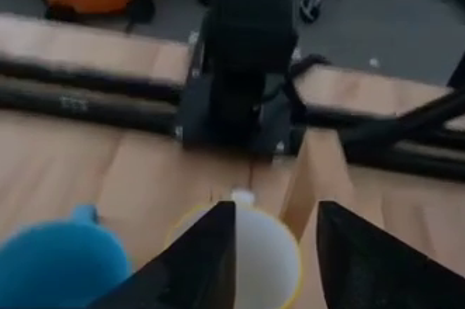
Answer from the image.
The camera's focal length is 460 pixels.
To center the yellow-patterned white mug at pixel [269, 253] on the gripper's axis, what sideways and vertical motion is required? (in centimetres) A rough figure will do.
right: 1 cm / down: 10 cm
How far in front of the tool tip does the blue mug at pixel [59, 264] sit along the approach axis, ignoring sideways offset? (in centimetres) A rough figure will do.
14 cm
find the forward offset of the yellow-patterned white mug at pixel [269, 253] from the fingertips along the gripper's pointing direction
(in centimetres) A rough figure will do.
14 cm
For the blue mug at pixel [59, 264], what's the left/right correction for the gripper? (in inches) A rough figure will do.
left: 5 in
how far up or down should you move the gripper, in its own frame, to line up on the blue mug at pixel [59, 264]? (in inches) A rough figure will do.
down: 4 in
